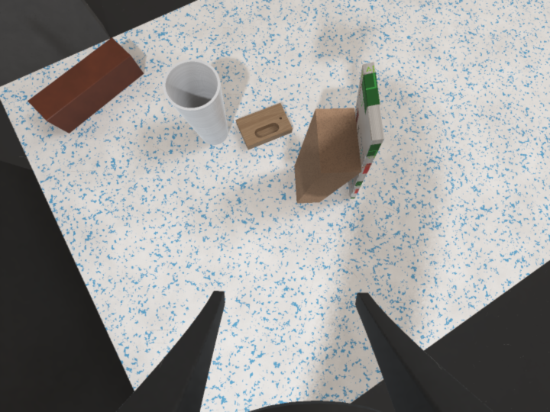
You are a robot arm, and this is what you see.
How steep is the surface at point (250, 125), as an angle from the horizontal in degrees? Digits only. 0
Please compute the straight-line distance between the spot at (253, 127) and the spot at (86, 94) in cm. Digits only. 25
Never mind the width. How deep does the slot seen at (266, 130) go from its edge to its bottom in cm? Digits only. 1
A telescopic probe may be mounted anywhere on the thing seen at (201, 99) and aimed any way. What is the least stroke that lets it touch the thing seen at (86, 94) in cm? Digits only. 13
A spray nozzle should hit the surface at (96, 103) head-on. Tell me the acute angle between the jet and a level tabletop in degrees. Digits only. 0
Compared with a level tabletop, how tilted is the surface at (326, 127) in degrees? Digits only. 0
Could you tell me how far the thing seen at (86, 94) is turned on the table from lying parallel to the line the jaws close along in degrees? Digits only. 46
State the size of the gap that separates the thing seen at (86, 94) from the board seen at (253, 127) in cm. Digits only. 18
